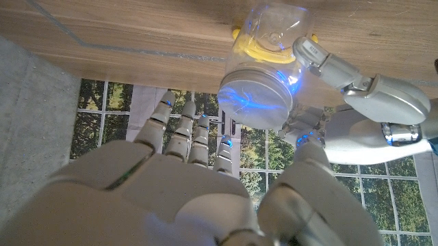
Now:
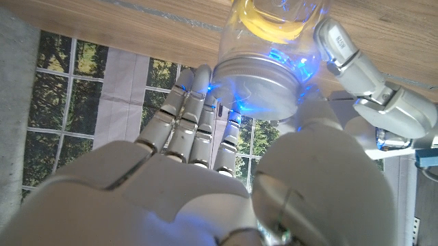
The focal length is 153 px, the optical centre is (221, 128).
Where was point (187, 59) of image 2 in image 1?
[199, 87]
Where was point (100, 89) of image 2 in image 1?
[127, 121]
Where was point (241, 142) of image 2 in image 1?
[257, 157]
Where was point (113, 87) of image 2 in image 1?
[138, 117]
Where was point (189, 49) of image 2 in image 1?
[201, 78]
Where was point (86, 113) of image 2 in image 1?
hidden
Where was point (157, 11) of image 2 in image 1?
[174, 53]
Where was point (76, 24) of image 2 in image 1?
[110, 71]
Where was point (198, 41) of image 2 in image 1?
[209, 71]
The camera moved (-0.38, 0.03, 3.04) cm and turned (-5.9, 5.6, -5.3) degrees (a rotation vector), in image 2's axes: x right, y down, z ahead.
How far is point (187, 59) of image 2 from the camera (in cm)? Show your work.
Match in image 1: (199, 87)
Lens distortion: small, but non-square pixels can throw off triangulation
Estimated depth ≈ 42.4 cm
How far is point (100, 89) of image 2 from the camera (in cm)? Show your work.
Match in image 1: (127, 121)
Lens distortion: small
Without the rotation = (127, 121) rotated by (5.9, -5.6, 5.3) degrees = (105, 94)
Shift in x = 105 - 100 = 5 px, too small to triangulate
Estimated depth ≈ 57.8 cm
